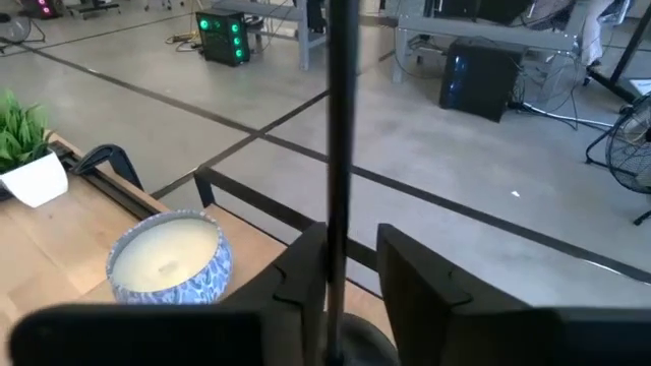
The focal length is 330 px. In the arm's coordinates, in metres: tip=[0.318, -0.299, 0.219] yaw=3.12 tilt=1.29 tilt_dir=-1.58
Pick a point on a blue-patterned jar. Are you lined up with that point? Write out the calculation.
Blue-patterned jar: at (167, 258)
Where the gripper would land if it went straight down: (353, 343)
Offset right in the picture: about -0.097 m
Offset up in the picture: about 0.039 m
Picture right, in the arm's axes = (cos(yaw), sin(yaw)) = (cos(3.12), sin(3.12)) = (-1.000, 0.022)
Picture up, in the arm's axes = (-sin(yaw), cos(yaw)) = (-0.022, -1.000)
Move = offset right * picture right + offset up * picture up = -0.097 * (-1.000, 0.022) + 0.039 * (-0.022, -1.000) = (0.096, -0.041) m
Goal = tip + move = (0.318, -0.299) + (0.096, -0.041) = (0.414, -0.340) m
Distance to move = sqrt(0.096^2 + (-0.041)^2) = 0.104 m
Lined up (within 0.02 m)? 0.104 >= 0.02, so no
